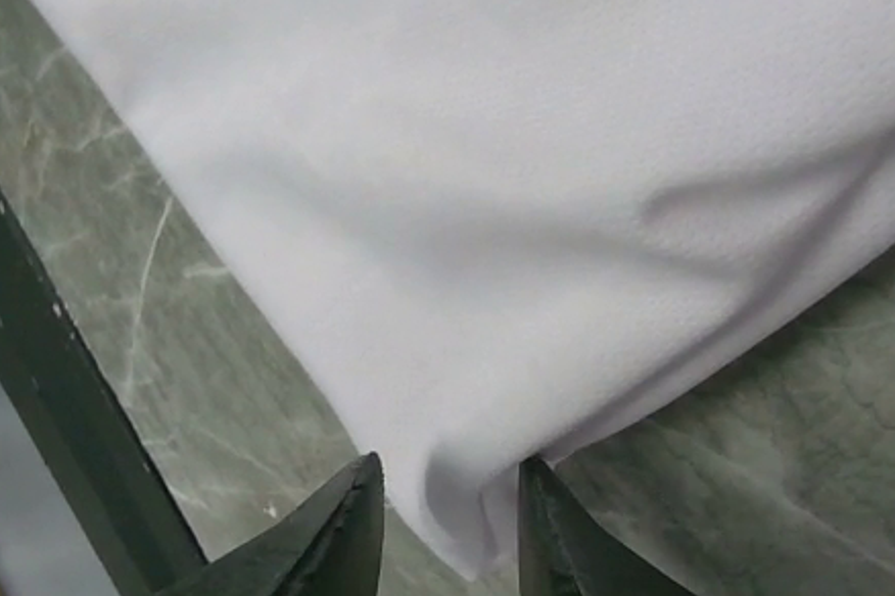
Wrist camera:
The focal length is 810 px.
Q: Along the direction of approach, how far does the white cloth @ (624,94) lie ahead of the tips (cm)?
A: The white cloth @ (624,94): 1.7 cm.
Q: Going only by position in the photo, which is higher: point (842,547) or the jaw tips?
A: In the photo, the jaw tips appear higher than point (842,547).
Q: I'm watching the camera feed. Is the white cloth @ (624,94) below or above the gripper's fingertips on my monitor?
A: The white cloth @ (624,94) appears above the gripper's fingertips in the frame.
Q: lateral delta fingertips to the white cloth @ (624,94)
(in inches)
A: From here, 1.0 in to the right.
